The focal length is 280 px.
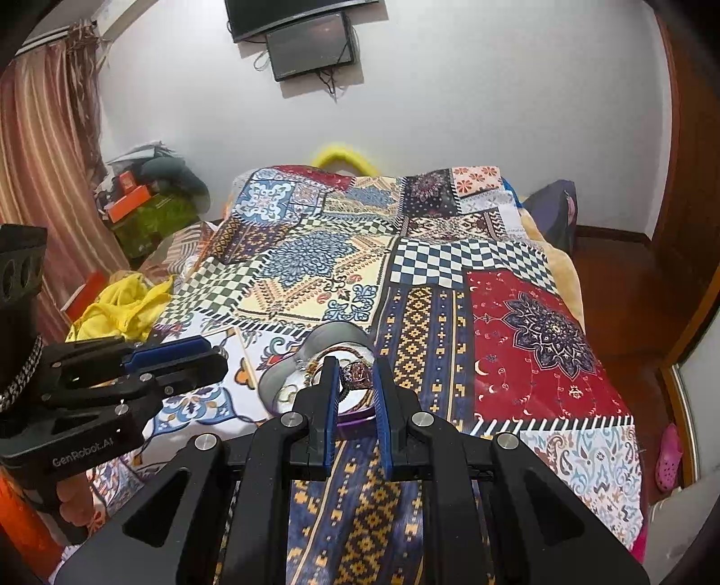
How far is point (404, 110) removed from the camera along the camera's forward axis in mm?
1092

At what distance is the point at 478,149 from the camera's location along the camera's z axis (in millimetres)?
1137

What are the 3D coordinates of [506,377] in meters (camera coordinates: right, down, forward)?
(0.122, 0.062, 0.187)

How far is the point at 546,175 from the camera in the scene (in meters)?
1.109

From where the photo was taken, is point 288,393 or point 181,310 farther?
point 181,310

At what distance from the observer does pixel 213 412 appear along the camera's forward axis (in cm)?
22.4

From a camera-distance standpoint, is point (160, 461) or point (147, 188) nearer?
point (160, 461)

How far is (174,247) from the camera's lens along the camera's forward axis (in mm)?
1023

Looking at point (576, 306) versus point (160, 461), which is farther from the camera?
point (576, 306)

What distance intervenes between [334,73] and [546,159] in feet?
3.804

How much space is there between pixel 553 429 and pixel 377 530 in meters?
0.139

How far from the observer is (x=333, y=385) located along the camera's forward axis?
0.325ft

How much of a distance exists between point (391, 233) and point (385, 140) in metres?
0.939

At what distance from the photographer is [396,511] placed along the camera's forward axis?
13.3cm

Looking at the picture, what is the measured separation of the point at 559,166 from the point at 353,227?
1.335 meters

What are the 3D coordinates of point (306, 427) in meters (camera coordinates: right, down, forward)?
(-0.013, 0.039, 0.076)

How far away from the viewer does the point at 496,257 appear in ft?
1.097

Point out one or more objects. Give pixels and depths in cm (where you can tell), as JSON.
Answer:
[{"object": "box", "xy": [335, 335], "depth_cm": 23.8}, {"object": "patterned bracelet", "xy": [358, 374]}]
